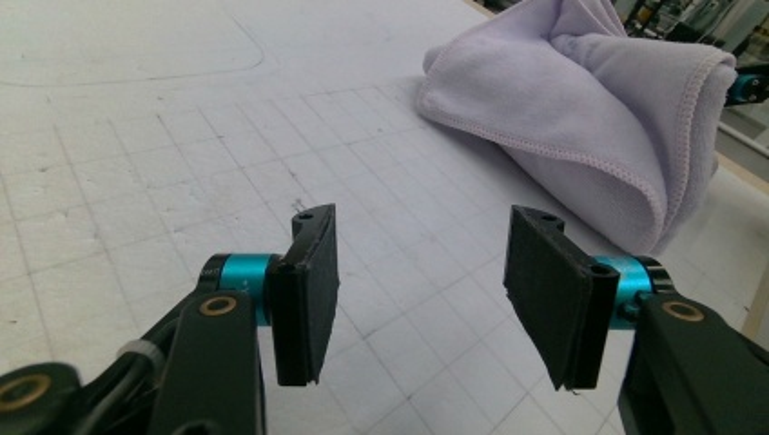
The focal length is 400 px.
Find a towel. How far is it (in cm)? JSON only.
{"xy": [597, 102], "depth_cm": 22.5}
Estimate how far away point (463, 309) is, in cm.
16.0
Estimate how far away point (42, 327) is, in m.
0.112
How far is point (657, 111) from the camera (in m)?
0.210
